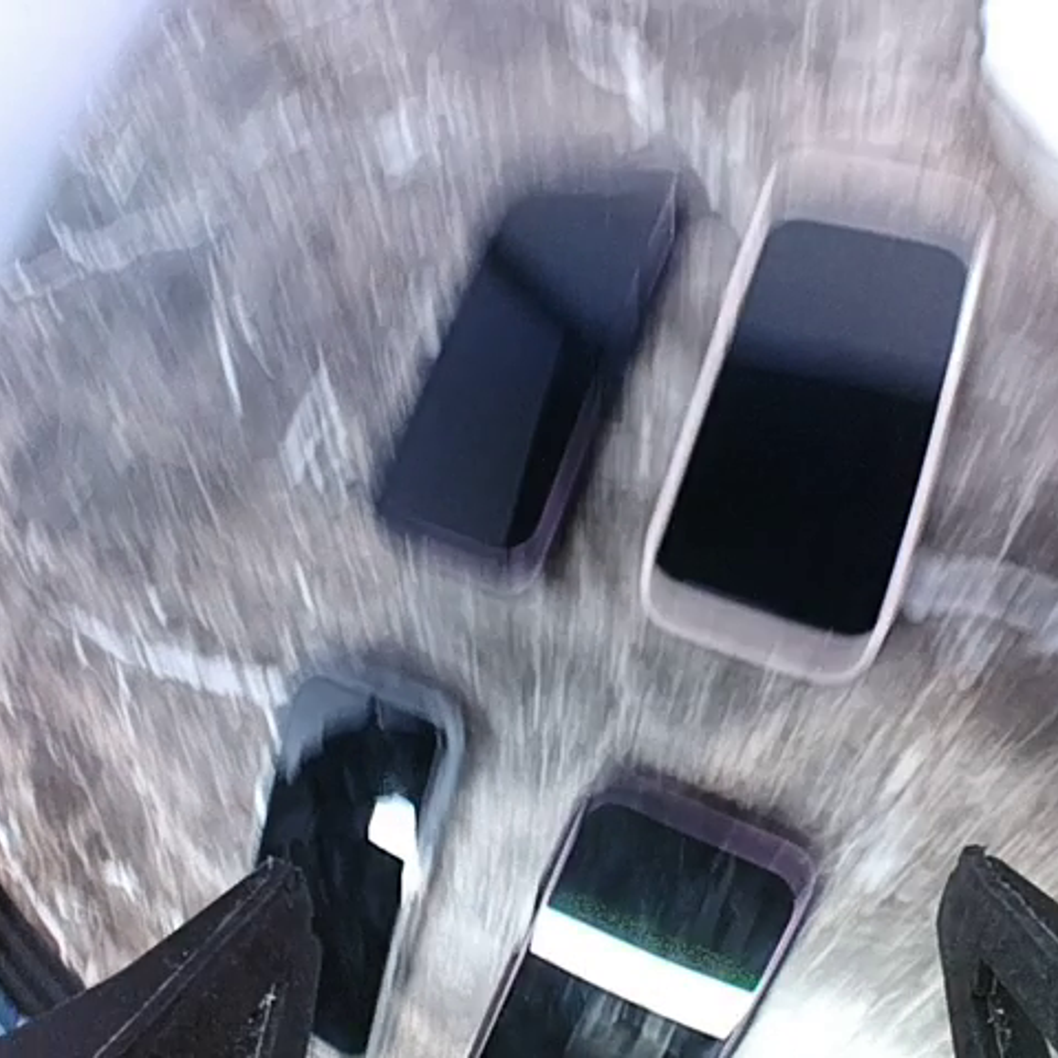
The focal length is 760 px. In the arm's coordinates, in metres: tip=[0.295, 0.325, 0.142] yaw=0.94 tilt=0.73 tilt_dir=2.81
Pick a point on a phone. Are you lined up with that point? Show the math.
Phone: pixel (671, 913)
Spot straight below the gripper: (746, 806)
Gap right in the image: about -0.022 m
Gap up in the image: about -0.033 m
Image right, in the arm's axes = (cos(yaw), sin(yaw)) = (cos(0.94), sin(0.94)) = (0.590, 0.808)
Image up, in the arm's axes = (-sin(yaw), cos(yaw)) = (-0.808, 0.590)
Move = gap right * image right + gap up * image up = -0.022 * (0.590, 0.808) + (-0.033) * (-0.808, 0.590) = (0.014, -0.037) m
Goal = tip + move = (0.295, 0.325) + (0.014, -0.037) = (0.309, 0.288) m
Length of the move = sqrt(0.014^2 + (-0.037)^2) = 0.040 m
Lined up (within 0.02 m)? 0.040 >= 0.02, so no
